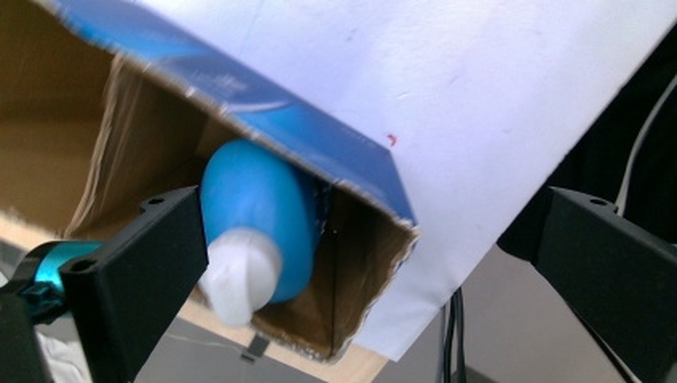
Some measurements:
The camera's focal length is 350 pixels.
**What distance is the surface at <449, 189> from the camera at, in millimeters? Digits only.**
324

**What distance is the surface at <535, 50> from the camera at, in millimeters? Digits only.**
283

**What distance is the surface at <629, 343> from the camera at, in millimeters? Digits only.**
70

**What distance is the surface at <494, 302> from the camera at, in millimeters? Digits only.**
1006

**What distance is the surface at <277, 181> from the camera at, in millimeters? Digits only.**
158

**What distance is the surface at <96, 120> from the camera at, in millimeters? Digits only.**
283

